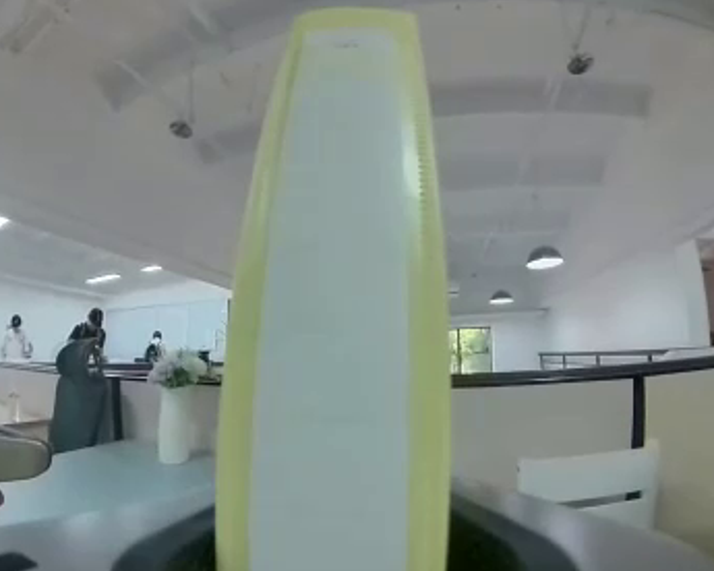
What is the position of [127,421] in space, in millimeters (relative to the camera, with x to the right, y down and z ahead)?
(-918, 519, 999)

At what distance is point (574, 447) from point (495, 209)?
15.308ft

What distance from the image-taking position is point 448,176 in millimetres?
4206

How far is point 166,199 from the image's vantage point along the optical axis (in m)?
3.433

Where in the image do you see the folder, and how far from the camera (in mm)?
(328,317), 61 mm

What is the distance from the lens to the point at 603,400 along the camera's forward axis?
0.679 meters

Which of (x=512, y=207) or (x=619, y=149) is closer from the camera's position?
(x=619, y=149)

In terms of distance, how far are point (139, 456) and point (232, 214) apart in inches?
167.25

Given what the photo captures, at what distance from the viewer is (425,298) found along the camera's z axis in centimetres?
6.4

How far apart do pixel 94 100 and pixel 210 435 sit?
3436 mm

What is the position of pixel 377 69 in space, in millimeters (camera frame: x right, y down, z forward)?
(6, -68, 89)

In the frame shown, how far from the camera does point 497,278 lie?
6091 millimetres

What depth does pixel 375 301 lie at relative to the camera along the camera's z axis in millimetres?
63

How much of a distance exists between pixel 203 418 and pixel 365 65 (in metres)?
1.107

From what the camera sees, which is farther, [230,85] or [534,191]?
[534,191]

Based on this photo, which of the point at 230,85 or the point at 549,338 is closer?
the point at 230,85

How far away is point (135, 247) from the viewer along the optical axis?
3.173 m

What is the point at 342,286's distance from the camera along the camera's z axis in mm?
64
